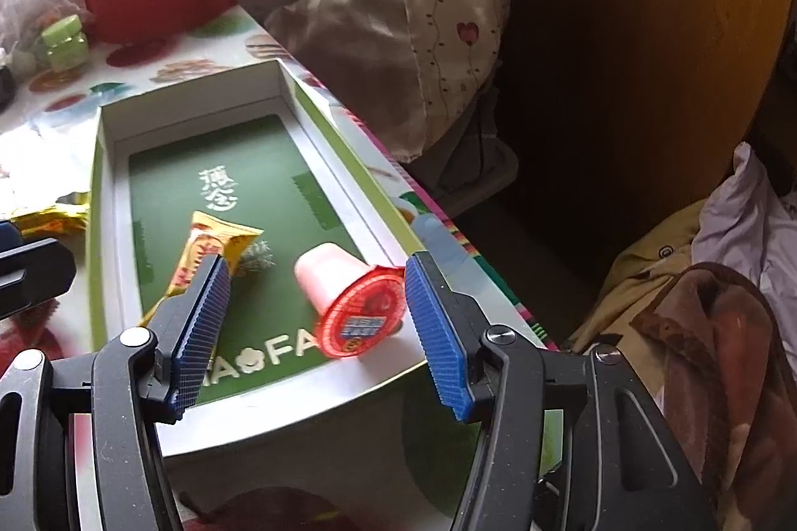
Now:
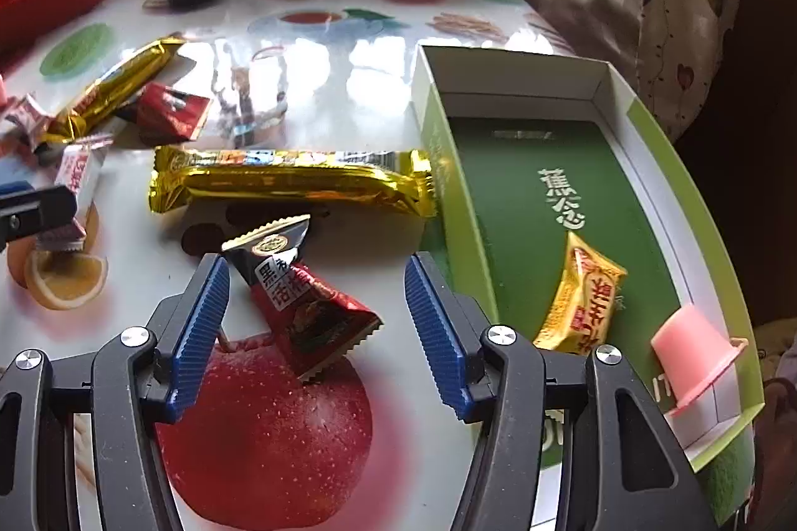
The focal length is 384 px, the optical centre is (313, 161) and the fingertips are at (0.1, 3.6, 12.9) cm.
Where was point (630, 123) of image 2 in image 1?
[300, 103]
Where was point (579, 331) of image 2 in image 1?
[180, 286]
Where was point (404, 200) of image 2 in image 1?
[81, 222]
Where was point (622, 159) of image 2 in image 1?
[299, 138]
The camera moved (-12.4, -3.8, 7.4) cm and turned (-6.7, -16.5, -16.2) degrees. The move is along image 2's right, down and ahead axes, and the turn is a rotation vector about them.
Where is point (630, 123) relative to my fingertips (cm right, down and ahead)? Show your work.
Match in image 1: (300, 103)
Lens distortion: too large to triangulate
Depth ≈ 18.6 cm
Right of the camera ≈ 20.7 cm
Down from the camera ≈ -2.5 cm
From the fingertips = (right, down, depth) - fingertips = (20.7, -2.5, 18.6) - (0.1, 3.6, 12.9) = (20.6, -6.1, 5.7) cm
Would the fingertips close on that exact spot? no
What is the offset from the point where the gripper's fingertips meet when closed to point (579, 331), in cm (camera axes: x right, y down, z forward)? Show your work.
Match in image 1: (180, 286)
Lens distortion: too large to triangulate
Depth ≈ 10.9 cm
Right of the camera ≈ 10.1 cm
Down from the camera ≈ 6.5 cm
From the fingertips = (right, down, depth) - fingertips = (10.1, 6.5, 10.9) - (0.1, 3.6, 12.9) = (10.0, 2.9, -2.0) cm
Would the fingertips close on that exact spot? no
